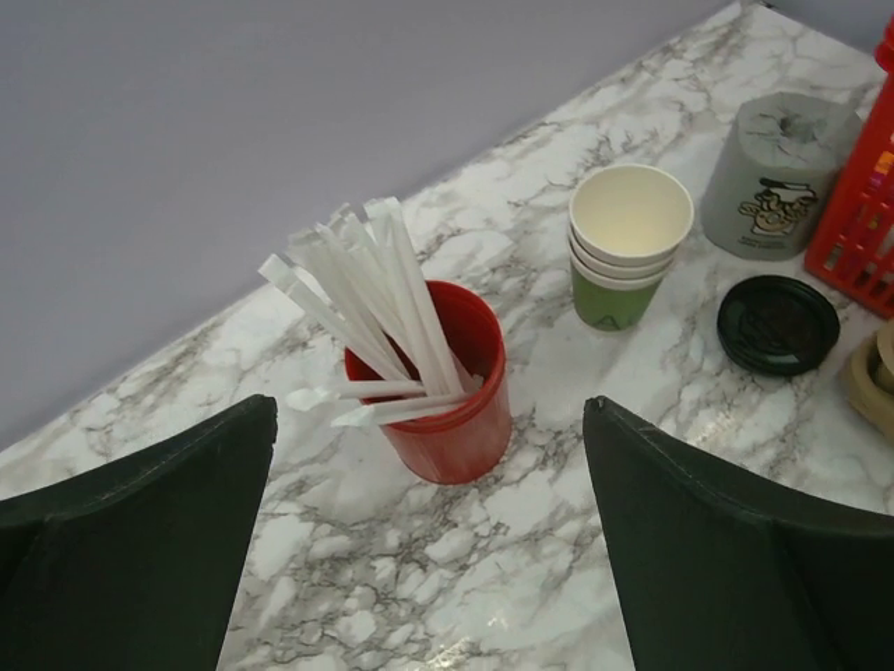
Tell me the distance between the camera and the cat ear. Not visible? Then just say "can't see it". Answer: can't see it
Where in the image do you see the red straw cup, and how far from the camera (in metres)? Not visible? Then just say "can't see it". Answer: (450, 445), 0.376 m
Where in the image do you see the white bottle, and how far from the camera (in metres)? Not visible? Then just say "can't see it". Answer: can't see it
